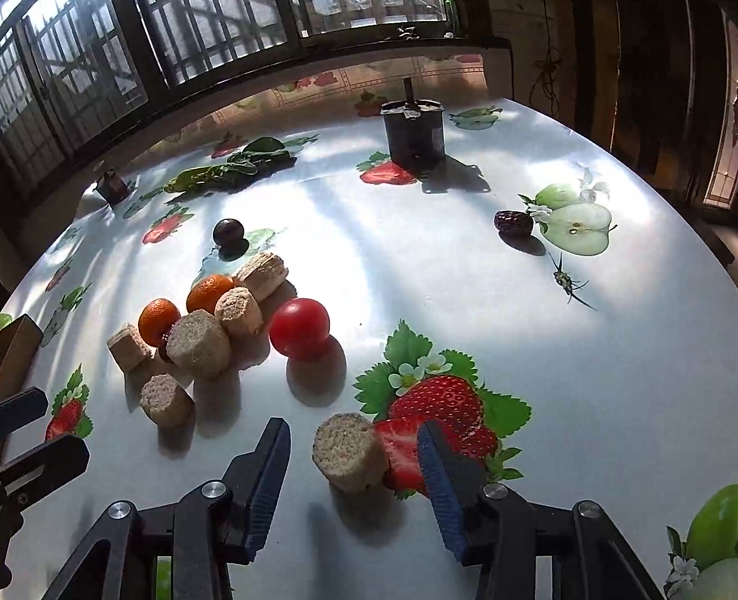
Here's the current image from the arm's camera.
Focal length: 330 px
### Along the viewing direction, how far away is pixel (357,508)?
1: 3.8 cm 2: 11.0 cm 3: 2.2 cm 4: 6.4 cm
2: 11.0 cm

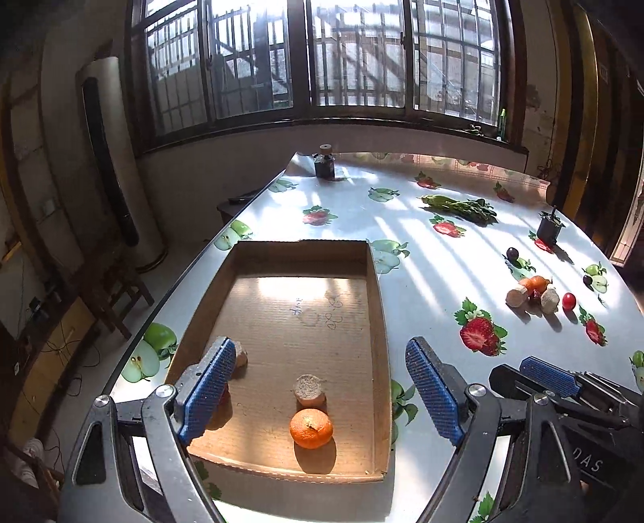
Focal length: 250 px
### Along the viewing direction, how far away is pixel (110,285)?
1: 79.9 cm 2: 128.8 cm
2: 128.8 cm

